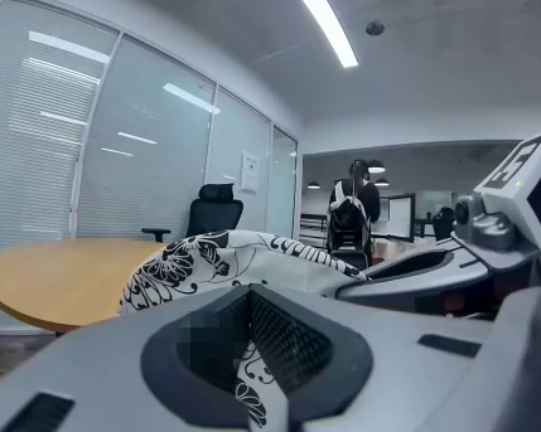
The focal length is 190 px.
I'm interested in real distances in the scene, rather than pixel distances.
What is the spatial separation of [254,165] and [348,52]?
70.48 inches

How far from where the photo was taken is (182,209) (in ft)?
5.181

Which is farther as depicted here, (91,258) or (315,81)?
(315,81)

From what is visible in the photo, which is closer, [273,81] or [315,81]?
[273,81]

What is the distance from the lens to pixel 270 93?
100.72 inches

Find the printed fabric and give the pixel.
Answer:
(216, 260)

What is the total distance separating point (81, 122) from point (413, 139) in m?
3.891

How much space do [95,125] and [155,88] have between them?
614 millimetres

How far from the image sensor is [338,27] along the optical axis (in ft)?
4.283

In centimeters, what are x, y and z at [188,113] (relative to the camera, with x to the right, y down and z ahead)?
(-75.7, -95.3, 150.6)

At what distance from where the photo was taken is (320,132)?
3.262 m

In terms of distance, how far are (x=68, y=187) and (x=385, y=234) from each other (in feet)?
9.300

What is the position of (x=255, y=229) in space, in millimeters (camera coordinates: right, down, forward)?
(-195, 184, 2491)

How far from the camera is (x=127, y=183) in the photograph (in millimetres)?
1161

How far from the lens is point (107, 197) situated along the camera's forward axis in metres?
1.049

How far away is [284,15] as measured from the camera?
5.650 ft

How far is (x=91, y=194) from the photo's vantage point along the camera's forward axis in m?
0.952

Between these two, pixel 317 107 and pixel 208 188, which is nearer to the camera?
pixel 208 188
